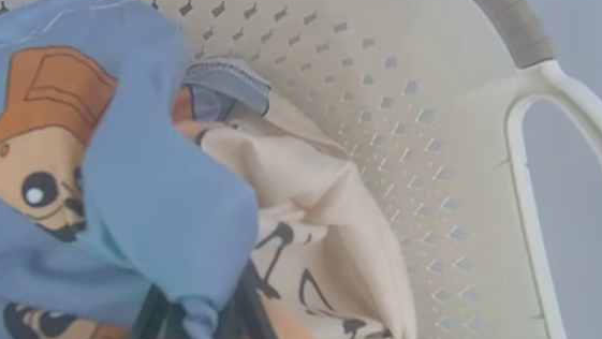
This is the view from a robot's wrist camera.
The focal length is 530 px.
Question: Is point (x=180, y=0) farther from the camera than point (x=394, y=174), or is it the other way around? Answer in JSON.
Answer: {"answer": "point (x=394, y=174)"}

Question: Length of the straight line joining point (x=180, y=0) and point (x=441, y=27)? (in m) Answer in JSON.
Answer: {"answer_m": 0.087}

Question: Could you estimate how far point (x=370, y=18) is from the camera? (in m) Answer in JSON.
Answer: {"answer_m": 0.191}

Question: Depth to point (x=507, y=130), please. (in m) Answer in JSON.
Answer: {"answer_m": 0.181}

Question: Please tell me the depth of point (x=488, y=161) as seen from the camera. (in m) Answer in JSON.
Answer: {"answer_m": 0.188}

